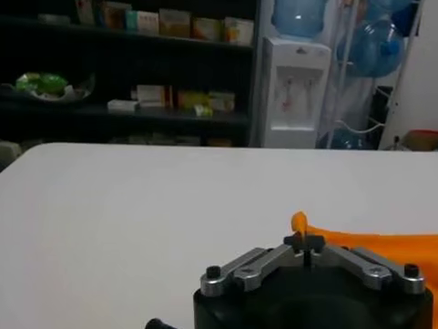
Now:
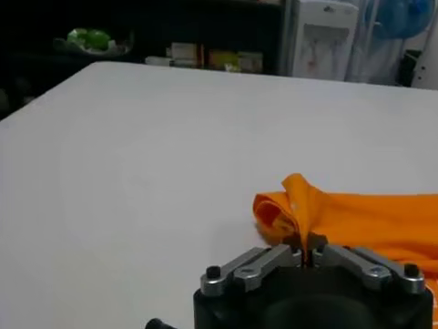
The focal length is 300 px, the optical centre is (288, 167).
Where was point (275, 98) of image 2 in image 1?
[259, 185]
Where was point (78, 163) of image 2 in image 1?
out of view
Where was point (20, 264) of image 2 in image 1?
out of view
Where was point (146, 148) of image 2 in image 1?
[92, 304]
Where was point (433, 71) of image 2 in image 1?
[404, 105]
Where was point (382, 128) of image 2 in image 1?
[388, 221]
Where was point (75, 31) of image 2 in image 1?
[25, 76]
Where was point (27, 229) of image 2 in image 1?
out of view
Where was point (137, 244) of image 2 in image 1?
out of view
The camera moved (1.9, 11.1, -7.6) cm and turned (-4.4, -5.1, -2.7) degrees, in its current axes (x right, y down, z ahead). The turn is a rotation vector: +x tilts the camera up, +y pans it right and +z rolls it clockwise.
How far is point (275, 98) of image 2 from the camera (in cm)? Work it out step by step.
Match in image 1: (259, 185)
Lens distortion: small
With the camera's turn undone = (259, 185) rotated by (4.4, 5.1, 2.7) degrees = (286, 161)
Parallax in y = 161 - 98 = 63 px
Pixels from centre = 161 - 167 = -6 px
Depth = (focal length * move down - pixels from centre * move ahead) / parallax = (300 * 11.1 - (-6) * (-7.6)) / 63 = (3330 - 45.6) / 63 = 3284.4 / 63 = 52.1 cm
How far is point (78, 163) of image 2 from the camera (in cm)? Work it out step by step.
Match in image 1: out of view, so can't triangulate
Depth by eye ~ 30.9 cm
